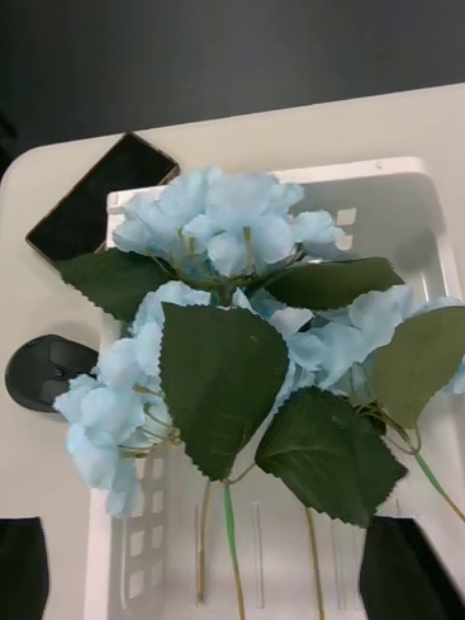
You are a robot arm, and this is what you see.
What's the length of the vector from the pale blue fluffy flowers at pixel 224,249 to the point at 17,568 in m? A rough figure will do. approximately 0.24m
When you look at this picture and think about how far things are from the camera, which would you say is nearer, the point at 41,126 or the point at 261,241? the point at 261,241
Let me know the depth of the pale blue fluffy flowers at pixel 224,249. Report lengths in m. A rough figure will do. approximately 0.32m
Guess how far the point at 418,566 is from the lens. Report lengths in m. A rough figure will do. approximately 0.10m
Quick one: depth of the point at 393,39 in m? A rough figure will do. approximately 1.42m
